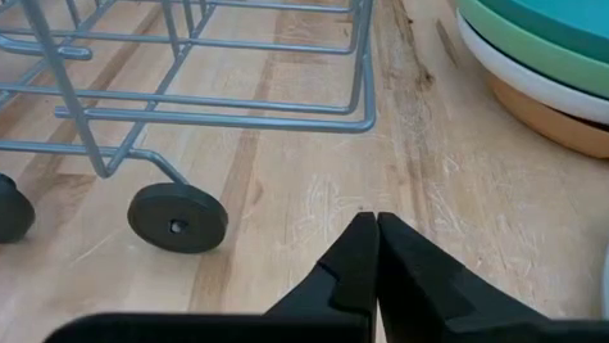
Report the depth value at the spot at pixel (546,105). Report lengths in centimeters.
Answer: 24.4 centimeters from the camera.
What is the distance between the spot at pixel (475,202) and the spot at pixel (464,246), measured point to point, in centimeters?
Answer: Somewhere around 3.1 centimeters.
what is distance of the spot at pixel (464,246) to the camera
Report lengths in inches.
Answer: I'd estimate 8.0 inches.
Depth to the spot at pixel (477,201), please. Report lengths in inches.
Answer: 8.8 inches from the camera.
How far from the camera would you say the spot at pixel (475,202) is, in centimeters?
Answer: Approximately 22.2 centimeters.
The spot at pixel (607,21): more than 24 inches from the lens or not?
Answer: no
